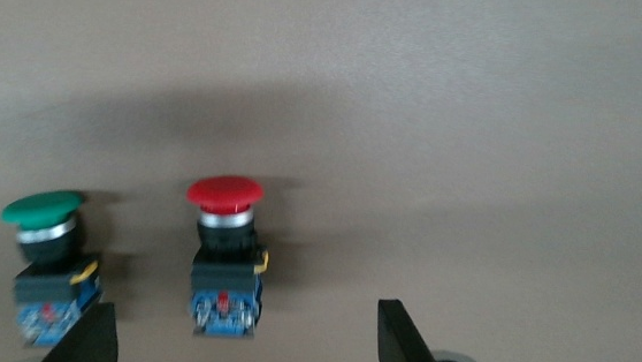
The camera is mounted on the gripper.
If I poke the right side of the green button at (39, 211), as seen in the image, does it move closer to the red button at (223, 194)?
no
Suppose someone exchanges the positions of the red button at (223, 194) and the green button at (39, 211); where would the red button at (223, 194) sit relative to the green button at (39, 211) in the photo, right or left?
left
